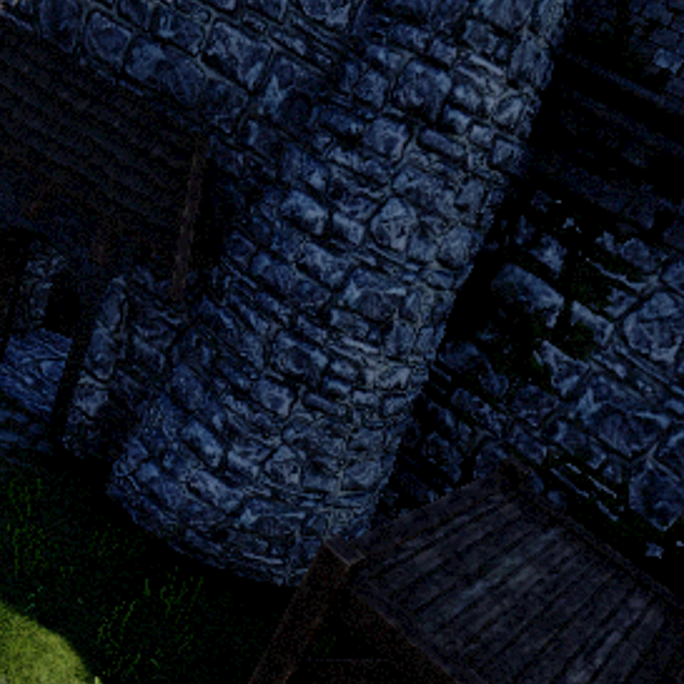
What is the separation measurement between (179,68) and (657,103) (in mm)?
5879

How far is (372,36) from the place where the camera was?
32.2 ft

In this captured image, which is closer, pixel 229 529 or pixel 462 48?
pixel 462 48

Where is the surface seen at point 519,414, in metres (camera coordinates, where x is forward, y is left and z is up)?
(11.40, -2.55, -1.11)

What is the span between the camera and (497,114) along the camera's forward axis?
9.46 m

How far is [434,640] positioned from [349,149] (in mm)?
5784

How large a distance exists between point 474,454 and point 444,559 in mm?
4283

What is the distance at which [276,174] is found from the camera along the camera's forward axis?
10540 mm

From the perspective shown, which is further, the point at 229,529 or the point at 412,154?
the point at 229,529

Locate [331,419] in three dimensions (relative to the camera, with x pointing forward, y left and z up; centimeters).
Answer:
(1024, 12, -106)

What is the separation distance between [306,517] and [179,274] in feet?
11.7

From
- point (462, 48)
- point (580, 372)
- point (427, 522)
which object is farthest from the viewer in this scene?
point (580, 372)

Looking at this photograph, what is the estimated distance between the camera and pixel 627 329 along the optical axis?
10.5 m

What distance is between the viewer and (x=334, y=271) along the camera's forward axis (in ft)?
31.7

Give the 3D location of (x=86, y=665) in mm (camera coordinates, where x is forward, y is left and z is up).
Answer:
(8491, 2848, -3623)

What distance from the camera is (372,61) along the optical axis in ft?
31.6

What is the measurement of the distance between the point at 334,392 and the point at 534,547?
3.09 m

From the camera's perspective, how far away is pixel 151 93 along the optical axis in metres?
11.3

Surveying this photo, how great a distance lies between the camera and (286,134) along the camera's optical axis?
10483 millimetres

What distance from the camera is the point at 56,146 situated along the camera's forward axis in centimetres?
1116

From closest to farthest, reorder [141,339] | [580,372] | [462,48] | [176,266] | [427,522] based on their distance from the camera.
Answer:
1. [427,522]
2. [462,48]
3. [176,266]
4. [580,372]
5. [141,339]

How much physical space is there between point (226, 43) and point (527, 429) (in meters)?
6.36
